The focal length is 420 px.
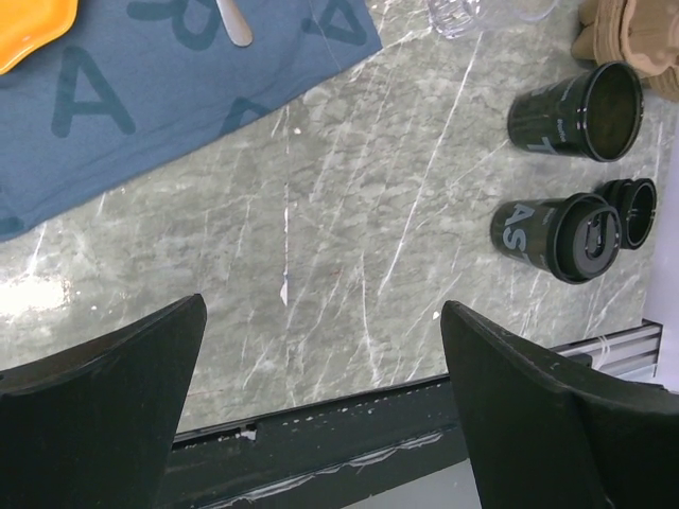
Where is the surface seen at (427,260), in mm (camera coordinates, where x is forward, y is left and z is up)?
(437, -93, -3)

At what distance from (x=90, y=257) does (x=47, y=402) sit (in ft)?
0.86

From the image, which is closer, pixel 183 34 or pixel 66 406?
pixel 66 406

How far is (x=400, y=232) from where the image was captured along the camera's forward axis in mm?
415

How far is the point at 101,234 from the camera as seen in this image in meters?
0.30

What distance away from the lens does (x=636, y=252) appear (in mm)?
615

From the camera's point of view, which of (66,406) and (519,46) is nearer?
(66,406)

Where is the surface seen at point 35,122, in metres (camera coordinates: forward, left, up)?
(0.266, 0.196, 0.087)

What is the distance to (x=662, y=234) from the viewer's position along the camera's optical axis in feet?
2.17

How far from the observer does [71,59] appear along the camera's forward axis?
0.27 m

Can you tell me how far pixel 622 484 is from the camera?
0.191ft

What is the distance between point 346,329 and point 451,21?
0.31 meters

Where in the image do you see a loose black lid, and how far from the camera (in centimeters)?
(633, 212), 52.1 centimeters

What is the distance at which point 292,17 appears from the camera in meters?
0.33

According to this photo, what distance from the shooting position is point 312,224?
0.37 meters

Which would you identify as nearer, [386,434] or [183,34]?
[183,34]

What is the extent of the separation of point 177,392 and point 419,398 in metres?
0.39

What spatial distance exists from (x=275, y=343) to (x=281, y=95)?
0.697 ft
